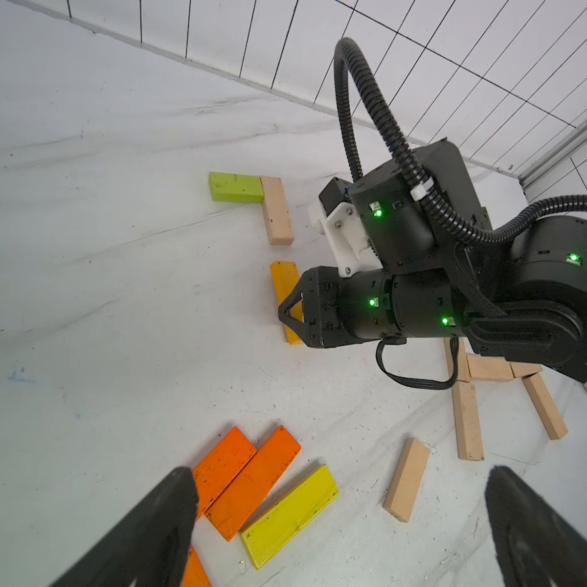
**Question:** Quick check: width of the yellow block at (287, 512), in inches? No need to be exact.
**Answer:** 1 inch

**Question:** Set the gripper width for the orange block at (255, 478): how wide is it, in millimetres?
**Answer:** 30 millimetres

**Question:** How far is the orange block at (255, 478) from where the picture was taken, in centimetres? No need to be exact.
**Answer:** 29 centimetres

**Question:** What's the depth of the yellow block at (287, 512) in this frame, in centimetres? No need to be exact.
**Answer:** 29 centimetres

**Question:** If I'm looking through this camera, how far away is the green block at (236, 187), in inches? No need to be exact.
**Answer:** 16 inches

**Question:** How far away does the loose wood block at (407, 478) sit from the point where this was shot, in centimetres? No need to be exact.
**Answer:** 35 centimetres

